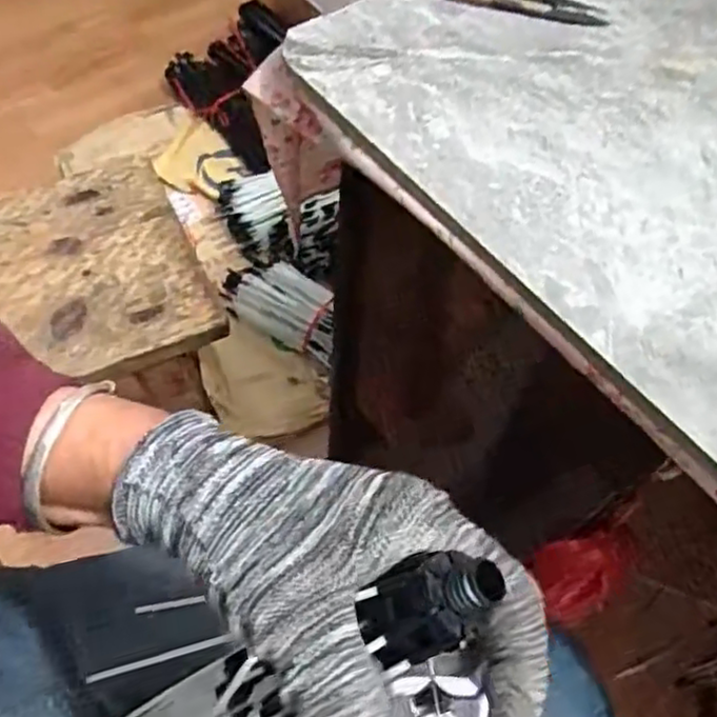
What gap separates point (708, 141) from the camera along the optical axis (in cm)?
42.9

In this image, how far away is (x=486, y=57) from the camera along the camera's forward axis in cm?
46.0

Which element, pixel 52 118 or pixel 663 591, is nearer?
pixel 663 591

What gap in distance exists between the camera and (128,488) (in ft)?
0.796

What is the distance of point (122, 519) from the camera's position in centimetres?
24.9

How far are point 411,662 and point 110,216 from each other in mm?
624

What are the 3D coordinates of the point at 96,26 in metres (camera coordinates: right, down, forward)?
(-0.644, -0.815, 1.744)

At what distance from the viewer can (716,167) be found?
41.9 centimetres

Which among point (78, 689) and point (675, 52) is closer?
point (78, 689)

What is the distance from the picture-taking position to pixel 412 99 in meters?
0.432

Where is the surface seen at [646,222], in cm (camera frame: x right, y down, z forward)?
(16.1, -7.6, 39.3)

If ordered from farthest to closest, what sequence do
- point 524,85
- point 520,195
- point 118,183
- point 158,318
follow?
point 118,183 → point 158,318 → point 524,85 → point 520,195

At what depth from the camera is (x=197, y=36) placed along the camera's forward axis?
1761mm

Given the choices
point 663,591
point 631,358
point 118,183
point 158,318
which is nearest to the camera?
point 631,358

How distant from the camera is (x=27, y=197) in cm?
73.2

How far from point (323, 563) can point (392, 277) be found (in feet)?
1.735

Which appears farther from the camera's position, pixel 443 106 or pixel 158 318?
pixel 158 318

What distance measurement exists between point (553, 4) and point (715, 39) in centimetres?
11.4

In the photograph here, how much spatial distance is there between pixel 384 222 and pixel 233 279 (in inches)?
23.15

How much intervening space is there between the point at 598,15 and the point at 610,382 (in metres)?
0.288

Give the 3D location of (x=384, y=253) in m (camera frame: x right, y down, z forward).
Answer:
(0.026, -0.104, 0.704)

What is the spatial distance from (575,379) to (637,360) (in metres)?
0.396

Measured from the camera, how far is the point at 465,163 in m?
0.410
